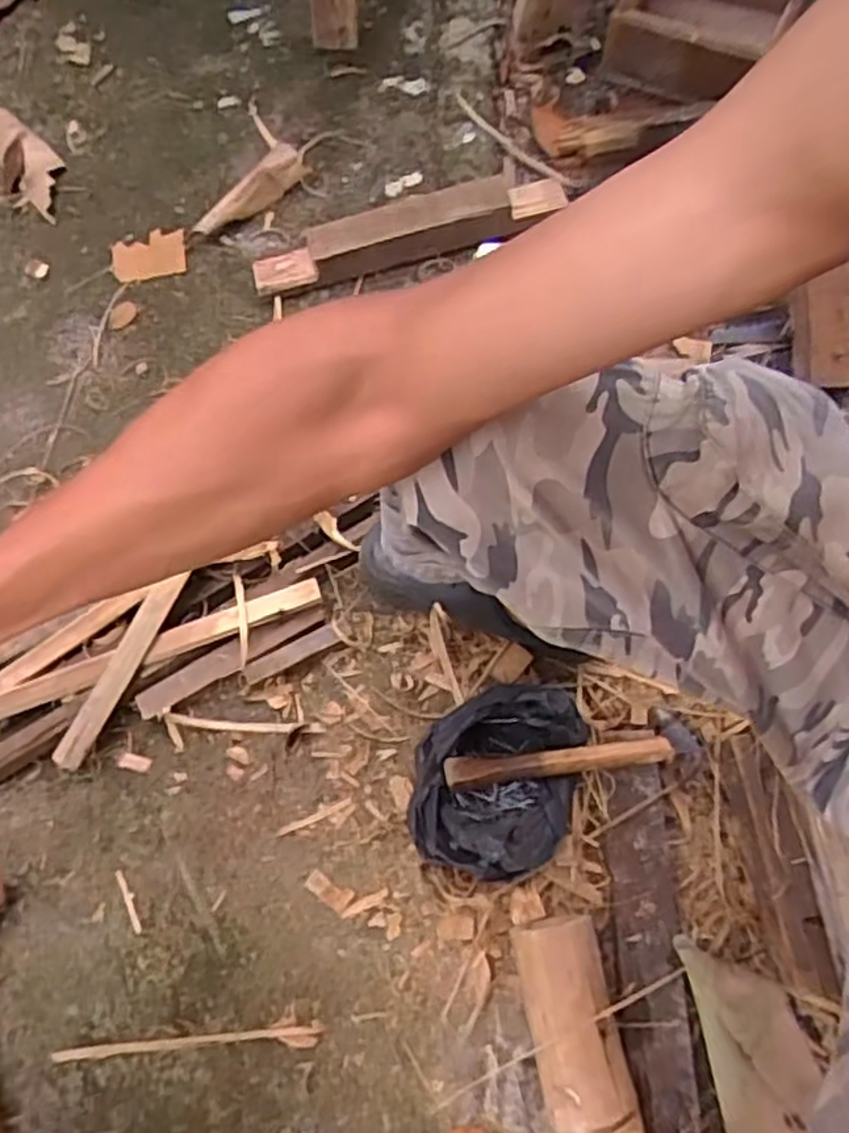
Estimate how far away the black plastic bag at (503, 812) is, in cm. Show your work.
Opposite edges: (498, 683), (498, 882)
Actual size ≈ 19.2 cm
Size in pixels = 882 − 683 = 199 px
Focal length ≈ 800 px
Depth = focal length × actual size ÷ size in pixels = 800 × 19.2 ÷ 199 = 77.2 cm
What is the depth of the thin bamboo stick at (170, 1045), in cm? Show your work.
Opposite edges: (53, 1052), (322, 1034)
Actual size ≈ 25.0 cm
Size in pixels = √((322 − 53)² + (1052 − 1034)²) = 270 px
Depth = focal length × actual size ÷ size in pixels = 800 × 25.0 ÷ 270 = 74.1 cm
